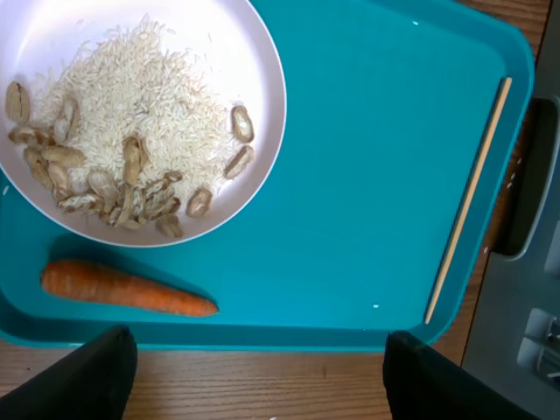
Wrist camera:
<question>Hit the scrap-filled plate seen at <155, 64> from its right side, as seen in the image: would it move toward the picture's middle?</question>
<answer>No.</answer>
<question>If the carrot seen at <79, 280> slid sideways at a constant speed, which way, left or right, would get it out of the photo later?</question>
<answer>Right.</answer>
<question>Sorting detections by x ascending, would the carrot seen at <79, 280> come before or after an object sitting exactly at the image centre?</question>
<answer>Before.</answer>
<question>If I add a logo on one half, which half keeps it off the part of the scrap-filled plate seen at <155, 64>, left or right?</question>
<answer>Right.</answer>
